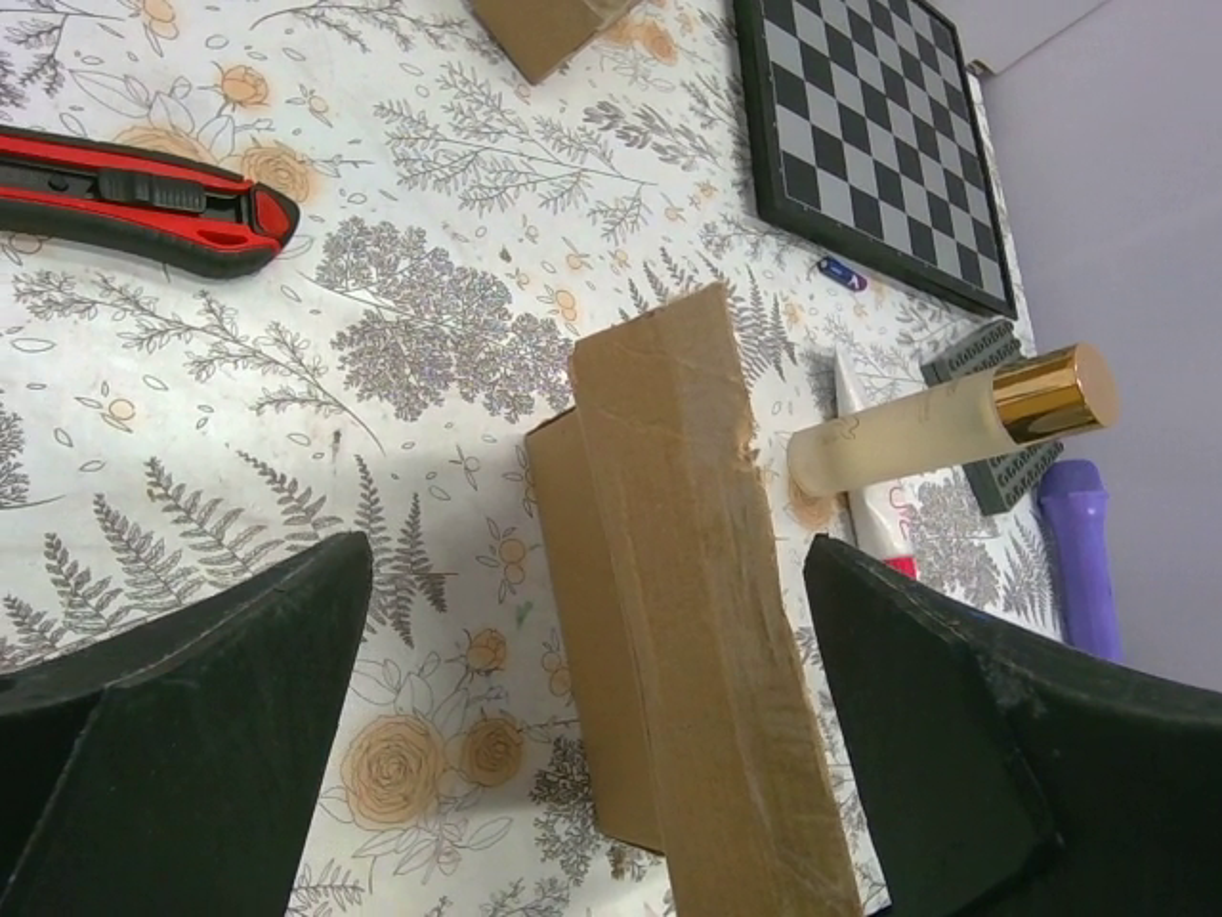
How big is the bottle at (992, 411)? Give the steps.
True size ≈ 16.8 cm
Opposite edges: (788, 466), (1113, 380)
Size in the image = √((1113 − 788)² + (466 − 380)²) = 336 px
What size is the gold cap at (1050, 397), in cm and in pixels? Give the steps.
True size ≈ 5.1 cm
Opposite edges: (999, 413), (1111, 380)
Size in the image = √((1111 − 999)² + (413 − 380)²) = 117 px
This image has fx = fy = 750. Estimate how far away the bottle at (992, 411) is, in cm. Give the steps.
Depth = focal length × true size / size in the image = 750 × 16.8 / 336 = 37.5 cm
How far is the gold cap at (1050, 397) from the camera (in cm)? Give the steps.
Depth = focal length × true size / size in the image = 750 × 5.1 / 117 = 32.7 cm
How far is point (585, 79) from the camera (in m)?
0.423
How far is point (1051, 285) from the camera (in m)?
0.746
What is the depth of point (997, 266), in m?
0.650
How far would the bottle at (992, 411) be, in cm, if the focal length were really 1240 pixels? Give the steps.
Depth = focal length × true size / size in the image = 1240 × 16.8 / 336 = 62.0 cm
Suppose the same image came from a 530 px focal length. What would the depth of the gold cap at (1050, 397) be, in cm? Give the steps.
Depth = focal length × true size / size in the image = 530 × 5.1 / 117 = 23.1 cm
